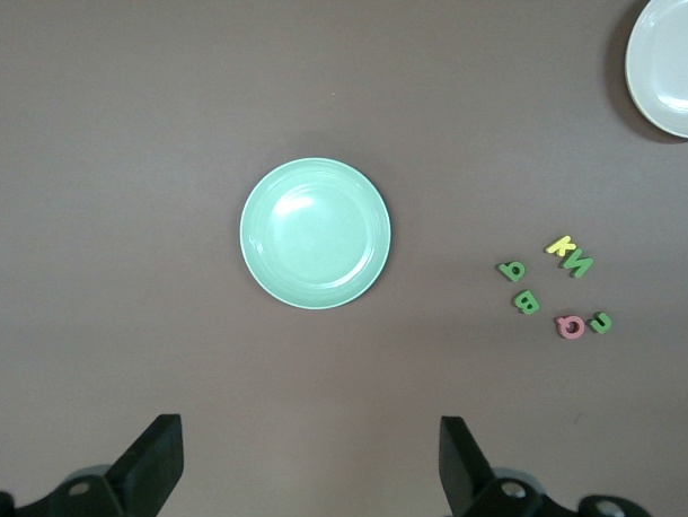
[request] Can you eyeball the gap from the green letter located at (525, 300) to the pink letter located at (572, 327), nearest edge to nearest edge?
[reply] About 1.2 inches.
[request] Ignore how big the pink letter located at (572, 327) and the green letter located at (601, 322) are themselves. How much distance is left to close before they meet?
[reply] About 0.3 inches.
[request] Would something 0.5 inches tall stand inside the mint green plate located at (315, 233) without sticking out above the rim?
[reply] Yes.
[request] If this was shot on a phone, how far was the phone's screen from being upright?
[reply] About 84 degrees.
